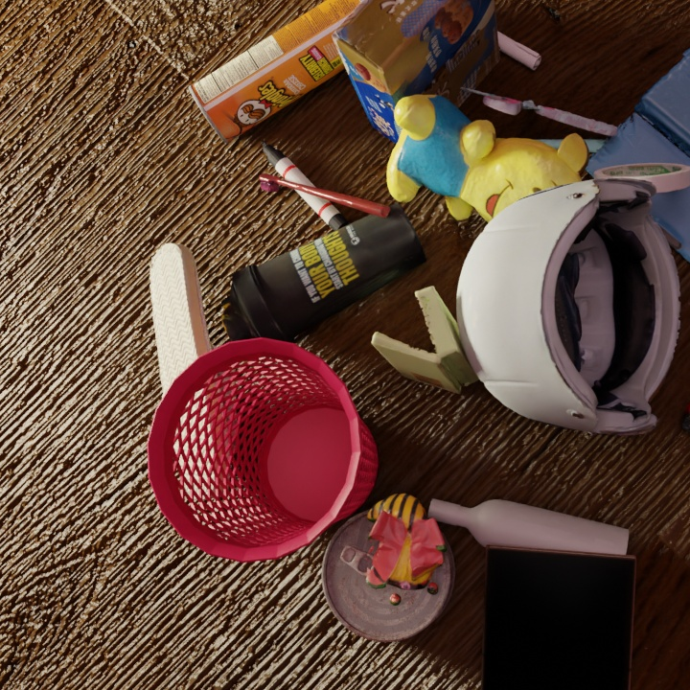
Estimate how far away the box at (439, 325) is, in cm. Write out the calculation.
Edges: (416, 291), (476, 382)
Physical size across the line of sight ≈ 10.6 cm
Size in the image = sqrt((476 - 416)^2 + (382 - 291)^2) = 109 px
Focal length ≈ 880 px
Distance = focal length * physical size / size in the image = 880 * 10.6 / 109 = 85.6 cm
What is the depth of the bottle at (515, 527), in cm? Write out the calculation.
Edges: (430, 517), (628, 531)
Physical size across the line of sight ≈ 19.7 cm
Size in the image = sqrt((628 - 430)^2 + (531 - 517)^2) = 198 px
Distance = focal length * physical size / size in the image = 880 * 19.7 / 198 = 87.6 cm
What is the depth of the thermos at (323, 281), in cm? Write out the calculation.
Edges: (224, 323), (419, 239)
Physical size across the line of sight ≈ 22.8 cm
Size in the image = sqrt((419 - 224)^2 + (323 - 239)^2) = 212 px
Distance = focal length * physical size / size in the image = 880 * 22.8 / 212 = 94.6 cm
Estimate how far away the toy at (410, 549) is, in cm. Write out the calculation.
Edges: (404, 493), (404, 589)
Physical size across the line of sight ≈ 9.3 cm
Size in the image = 589 - 493 = 96 px
Distance = focal length * physical size / size in the image = 880 * 9.3 / 96 = 85.3 cm
